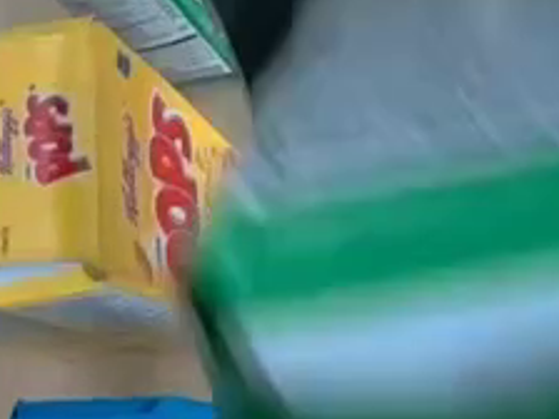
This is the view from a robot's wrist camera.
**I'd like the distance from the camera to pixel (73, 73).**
It's about 22.3 centimetres away.

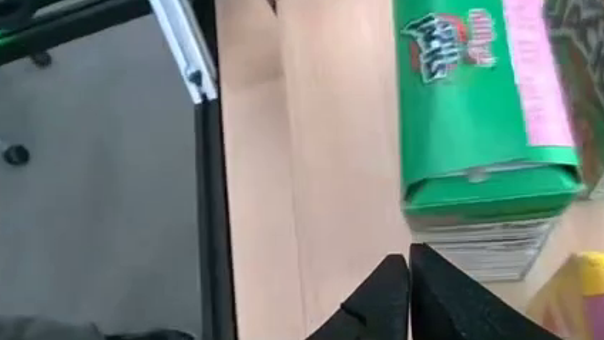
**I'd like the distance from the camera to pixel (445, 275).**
It's about 8.3 centimetres away.

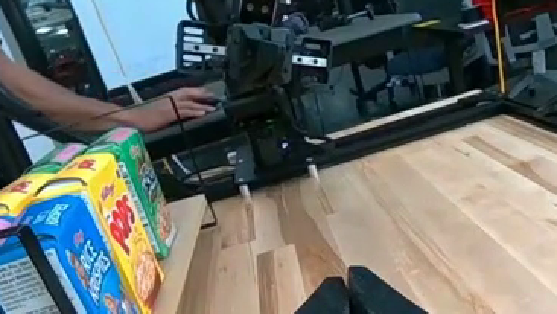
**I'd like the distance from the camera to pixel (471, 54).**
It's about 301.6 centimetres away.

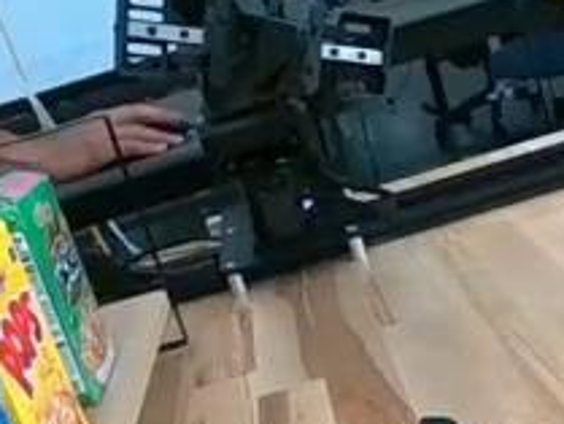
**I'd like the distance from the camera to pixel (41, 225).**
It's about 48.9 centimetres away.

